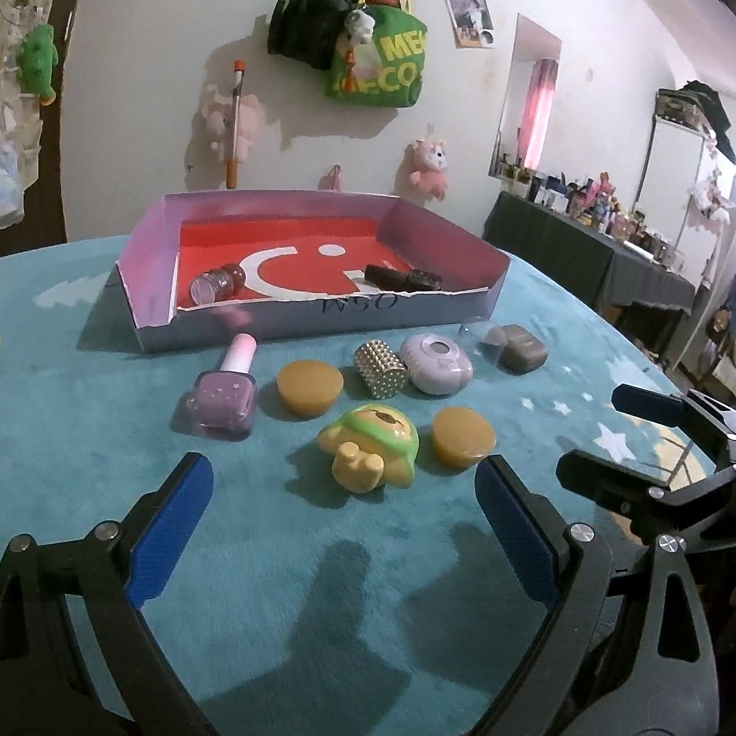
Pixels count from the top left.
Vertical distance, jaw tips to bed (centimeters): 4.1
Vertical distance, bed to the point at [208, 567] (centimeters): 0.0
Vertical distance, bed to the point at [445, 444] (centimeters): 1.5
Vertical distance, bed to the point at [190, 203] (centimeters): 5.4
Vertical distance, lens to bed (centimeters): 14.7
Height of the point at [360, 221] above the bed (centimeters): 2.9
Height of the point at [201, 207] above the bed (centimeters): 4.9
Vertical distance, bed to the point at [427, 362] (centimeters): 2.0
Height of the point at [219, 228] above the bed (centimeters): 2.4
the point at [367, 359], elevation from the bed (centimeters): 1.8
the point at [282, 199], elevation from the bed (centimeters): 5.4
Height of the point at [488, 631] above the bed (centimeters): 0.0
